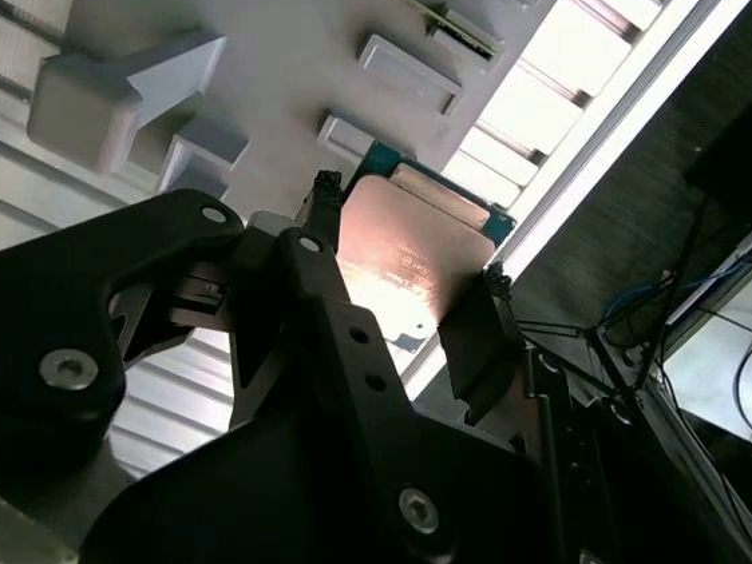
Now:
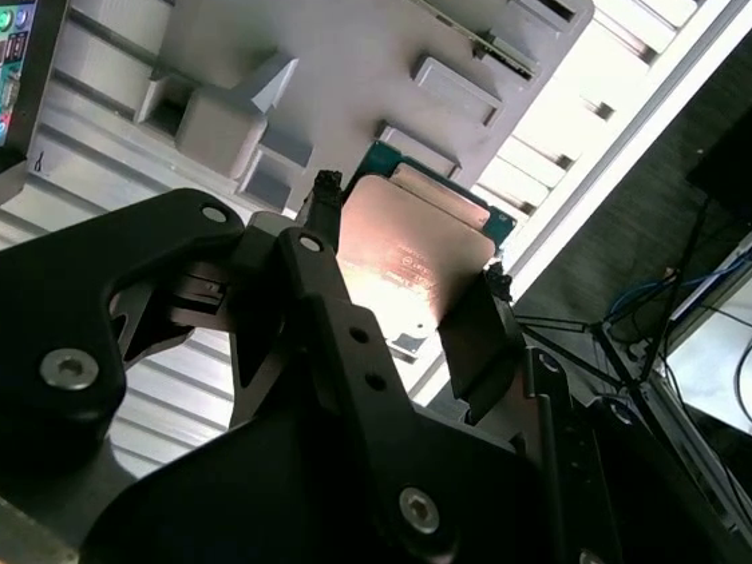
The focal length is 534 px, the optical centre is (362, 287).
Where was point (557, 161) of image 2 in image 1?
[529, 156]
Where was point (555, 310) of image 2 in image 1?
[549, 314]
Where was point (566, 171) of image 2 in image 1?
[539, 168]
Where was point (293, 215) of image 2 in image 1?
hidden
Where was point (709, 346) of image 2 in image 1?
[708, 351]
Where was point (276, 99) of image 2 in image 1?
[202, 85]
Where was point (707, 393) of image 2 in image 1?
[705, 399]
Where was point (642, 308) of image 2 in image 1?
[638, 311]
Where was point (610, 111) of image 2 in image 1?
[589, 99]
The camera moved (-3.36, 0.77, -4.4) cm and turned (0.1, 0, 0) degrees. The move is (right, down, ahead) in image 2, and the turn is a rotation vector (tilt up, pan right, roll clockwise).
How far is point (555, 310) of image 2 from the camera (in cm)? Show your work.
In image 1: (549, 314)
Lens distortion: small
Without the rotation = (549, 314) rotated by (-0.1, 0, 0) degrees = (549, 315)
Parallax in x = 549 - 555 = -6 px, too small to triangulate
Estimated depth ~ 143.8 cm
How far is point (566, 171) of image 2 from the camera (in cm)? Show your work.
In image 1: (539, 168)
Lens distortion: small
Without the rotation = (539, 168) rotated by (-0.1, 0, 0) degrees = (539, 169)
Parallax in x = 539 - 566 = -27 px
Pixels from centre = 539 - 362 = 177 px
Depth = (focal length * move right - pixels from centre * move ahead) / parallax = (534 * (-3.36) - 177 * (-4.4)) / (-27) = (-1794.24 - (-778.8)) / (-27) = -1015.44 / (-27) = 37.6 cm
